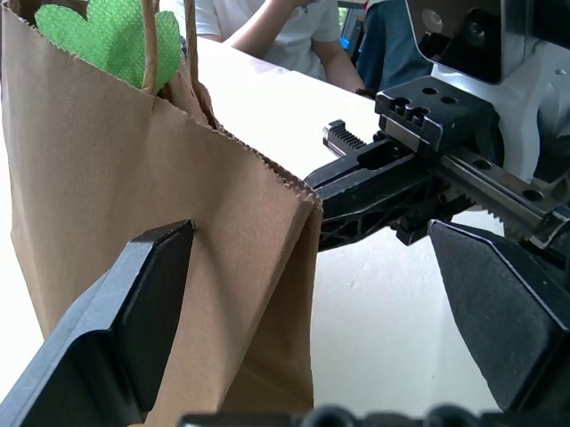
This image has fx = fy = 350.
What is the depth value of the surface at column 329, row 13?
88.7 cm
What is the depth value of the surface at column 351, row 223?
12.1 cm
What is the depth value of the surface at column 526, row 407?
6.5 cm
